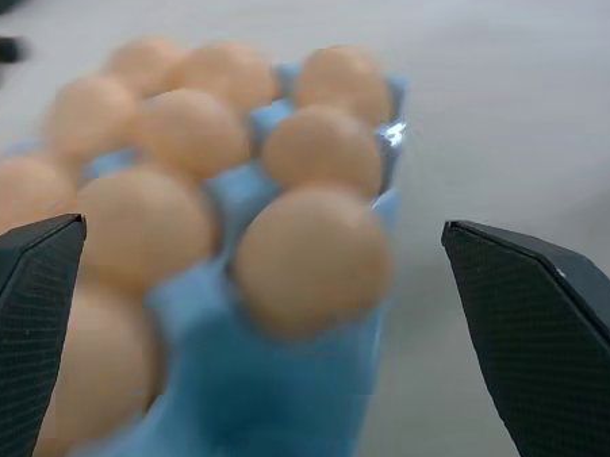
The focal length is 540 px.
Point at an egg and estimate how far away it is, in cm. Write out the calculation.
Position in the image: (319, 145)
Endpoints: (266, 141), (380, 157)
Span in the image = √((380 − 266)² + (157 − 141)²) = 115 px
Real span ≈ 3.9 cm
Distance from the camera = focal length × real span / span in the image = 540 × 3.9 / 115 = 18.3 cm
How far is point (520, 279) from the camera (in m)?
0.08
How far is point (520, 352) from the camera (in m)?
0.08
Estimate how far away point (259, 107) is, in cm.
22.0
